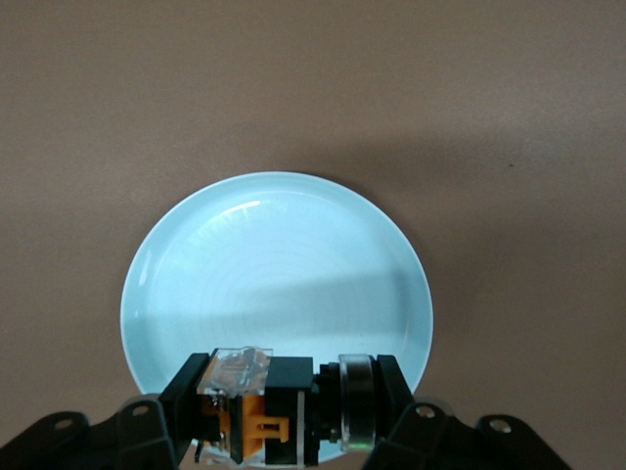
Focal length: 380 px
The point at [34, 371] is at a depth of 24.7 cm.
From the camera's viewpoint, the closer of the point at [514, 308] and the point at [180, 416] is the point at [180, 416].
Given the point at [195, 394] and the point at [580, 413], the farther one from the lens is the point at [580, 413].
